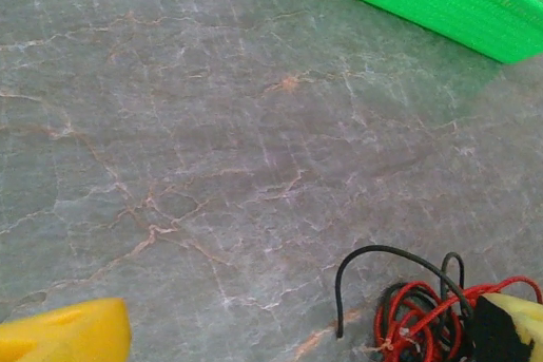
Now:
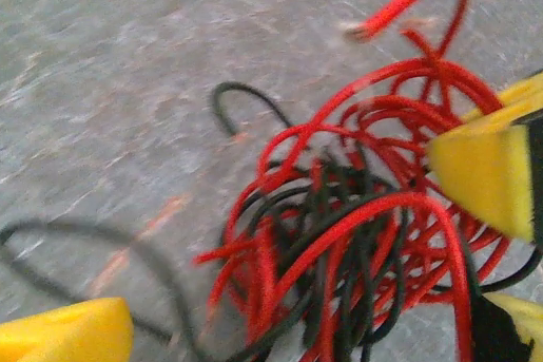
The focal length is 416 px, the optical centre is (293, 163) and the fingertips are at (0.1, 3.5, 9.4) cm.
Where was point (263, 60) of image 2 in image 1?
[419, 235]
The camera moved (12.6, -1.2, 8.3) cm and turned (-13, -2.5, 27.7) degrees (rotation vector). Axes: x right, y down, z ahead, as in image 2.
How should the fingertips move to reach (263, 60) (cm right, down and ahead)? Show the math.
In image 1: (419, 235)
Lens distortion: small
Corrected for the turn = (419, 235) rotated by (13, 2.5, -27.7) degrees = (436, 72)
Shift in x = 436 - 263 = 173 px
Pixels from centre = 436 - 293 = 143 px
Depth = (focal length × move right - pixels from centre × move ahead) / shift = (416 × 12.6 - 143 × 8.3) / 173 = (5241.6 - 1186.9) / 173 = 4054.7 / 173 = 23.4 cm
Right of the camera = (x - centre x) × depth / focal length = (263 - 293) × 23.4 / 416 = -1.7 cm
Down from the camera = (y - centre y) × depth / focal length = (60 - 163) × 23.4 / 416 = -5.8 cm
Offset = (right, down, depth) - fingertips = (-1.7, -5.8, 23.4) - (0.1, 3.5, 9.4) = (-1.8, -9.3, 14.0) cm
If I closed now, would that point be between the fingertips? no
